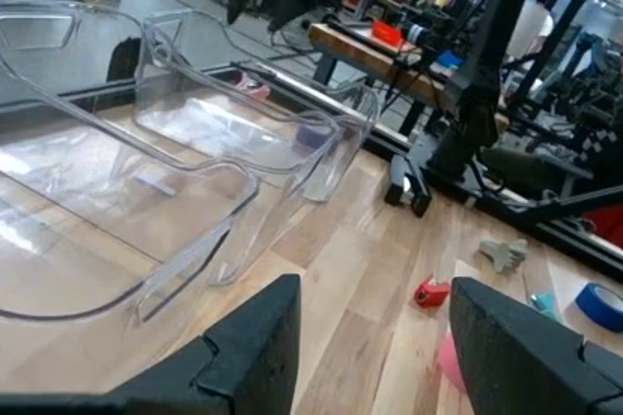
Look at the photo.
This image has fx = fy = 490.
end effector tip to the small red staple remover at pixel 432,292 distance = 35.2cm
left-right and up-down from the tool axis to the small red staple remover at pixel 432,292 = right by 7.9cm, then down by 15.9cm
